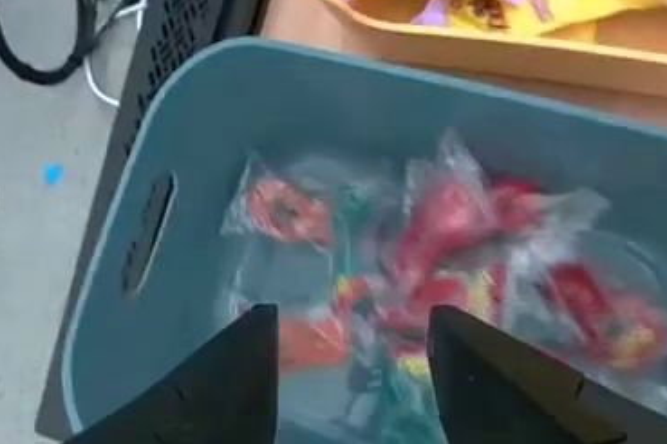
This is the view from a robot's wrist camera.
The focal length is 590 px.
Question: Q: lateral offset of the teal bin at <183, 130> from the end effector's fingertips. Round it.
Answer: left 0.06m

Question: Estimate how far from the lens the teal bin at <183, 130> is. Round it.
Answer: 0.20m

